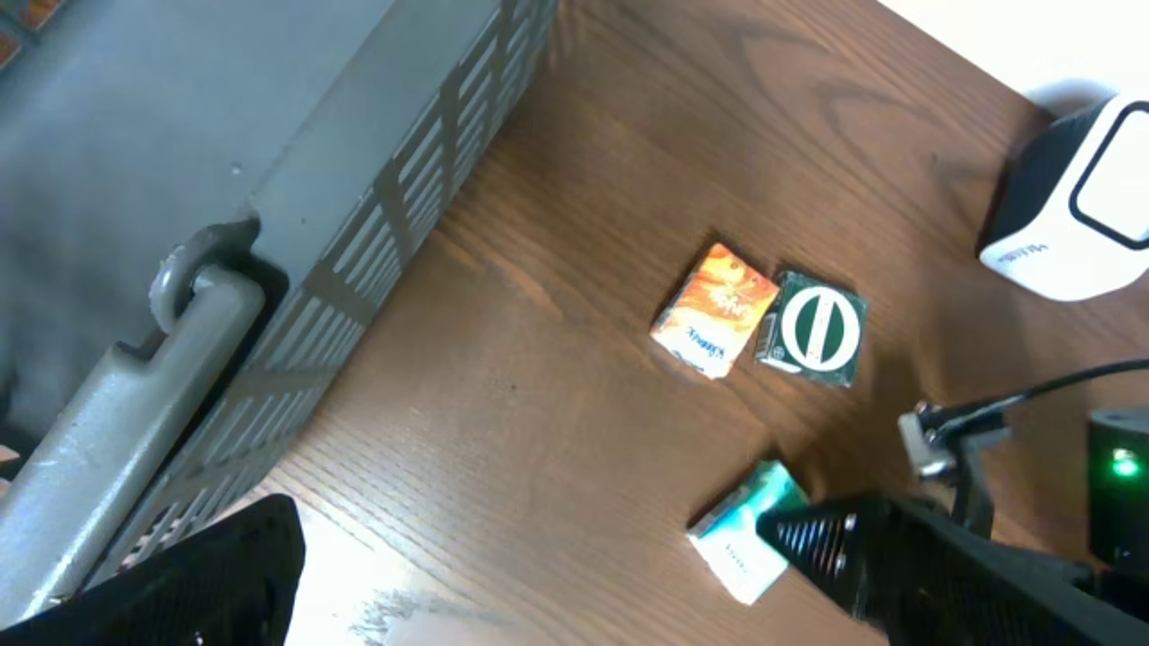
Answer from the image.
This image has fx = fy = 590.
- What distance is the orange packet seen at column 715, row 311 from the camera at? Reply in plain English.
- The camera is separated from the orange packet seen at column 715, row 311 by 37.1 centimeters.
- Judging by the image, how wide do you think the orange packet seen at column 715, row 311 is? Reply in plain English.
- Edge to edge, the orange packet seen at column 715, row 311 spans 5.3 centimeters.
- How far does the camera sit from the grey basket seen at column 45, row 535? Reply in plain English.
- The camera depth at the grey basket seen at column 45, row 535 is 13.8 centimeters.
